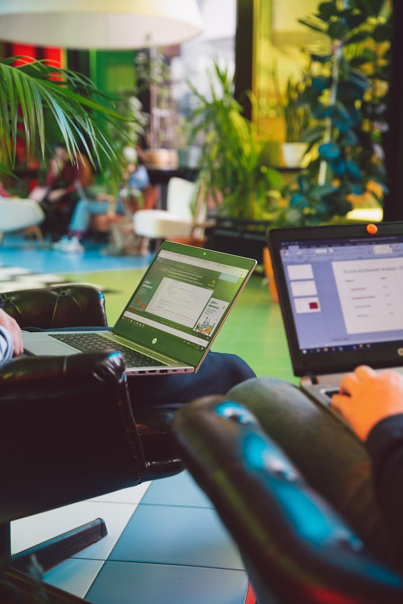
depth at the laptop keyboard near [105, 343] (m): 1.9
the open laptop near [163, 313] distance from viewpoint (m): 1.9
